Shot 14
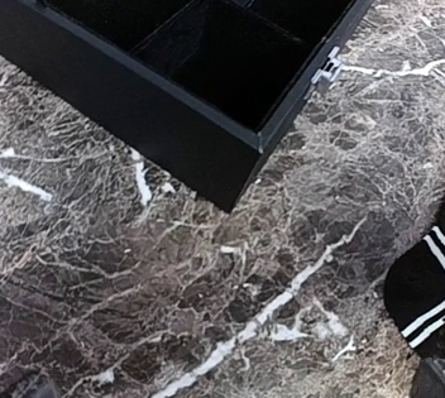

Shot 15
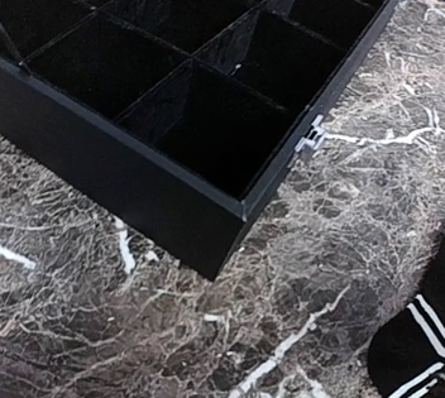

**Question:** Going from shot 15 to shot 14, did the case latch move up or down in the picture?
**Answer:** up

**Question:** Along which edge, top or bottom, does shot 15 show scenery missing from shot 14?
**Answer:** top

